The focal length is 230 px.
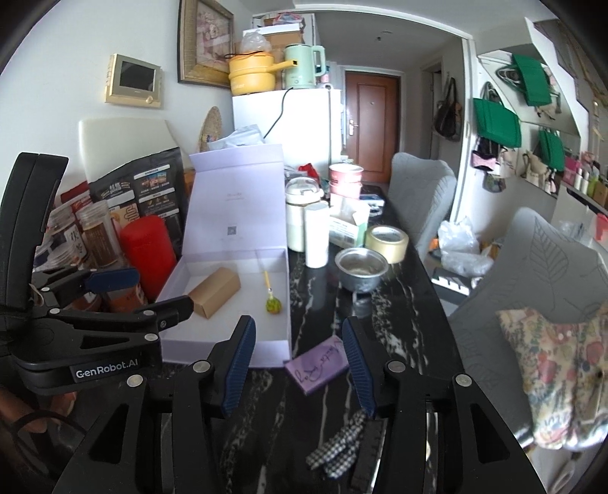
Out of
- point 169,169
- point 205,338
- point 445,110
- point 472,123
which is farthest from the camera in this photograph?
point 445,110

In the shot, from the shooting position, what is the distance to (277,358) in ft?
0.952

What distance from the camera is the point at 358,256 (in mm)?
456

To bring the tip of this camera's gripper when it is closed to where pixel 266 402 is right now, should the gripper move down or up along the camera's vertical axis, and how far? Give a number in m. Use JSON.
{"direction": "down", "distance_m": 0.144}

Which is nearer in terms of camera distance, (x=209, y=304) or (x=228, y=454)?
(x=228, y=454)

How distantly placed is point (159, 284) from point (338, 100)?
3.267 ft

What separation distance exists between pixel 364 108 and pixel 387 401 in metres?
4.003

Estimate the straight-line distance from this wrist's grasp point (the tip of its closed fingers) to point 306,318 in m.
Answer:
0.255

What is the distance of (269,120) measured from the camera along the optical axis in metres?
0.921

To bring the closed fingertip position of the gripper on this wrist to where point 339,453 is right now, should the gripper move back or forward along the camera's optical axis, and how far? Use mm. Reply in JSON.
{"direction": "forward", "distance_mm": 49}

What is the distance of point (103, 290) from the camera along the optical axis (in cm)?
14.5

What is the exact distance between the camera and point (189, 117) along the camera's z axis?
0.719m

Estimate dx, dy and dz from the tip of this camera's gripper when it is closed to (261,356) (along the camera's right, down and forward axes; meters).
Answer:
(-0.050, 0.091, 0.158)

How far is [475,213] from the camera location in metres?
1.592

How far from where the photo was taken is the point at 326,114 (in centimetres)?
90.1

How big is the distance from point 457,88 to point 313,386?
238.0cm

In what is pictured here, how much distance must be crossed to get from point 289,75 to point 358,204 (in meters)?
0.815

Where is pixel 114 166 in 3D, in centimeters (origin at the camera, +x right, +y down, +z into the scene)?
(-46.3, -23.5, 41.8)

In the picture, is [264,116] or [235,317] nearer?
[235,317]

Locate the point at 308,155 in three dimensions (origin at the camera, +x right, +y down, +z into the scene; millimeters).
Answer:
(44, -477, 1004)

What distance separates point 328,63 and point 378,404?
3943 mm

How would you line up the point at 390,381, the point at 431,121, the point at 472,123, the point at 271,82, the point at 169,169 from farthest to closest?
the point at 431,121 → the point at 472,123 → the point at 271,82 → the point at 169,169 → the point at 390,381

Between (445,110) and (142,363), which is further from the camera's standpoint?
(445,110)

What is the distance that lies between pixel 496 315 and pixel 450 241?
154.7 cm

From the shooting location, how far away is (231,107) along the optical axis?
104.2 cm

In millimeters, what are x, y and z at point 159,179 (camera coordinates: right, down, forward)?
(-302, -173, 421)

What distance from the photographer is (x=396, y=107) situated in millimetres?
2940
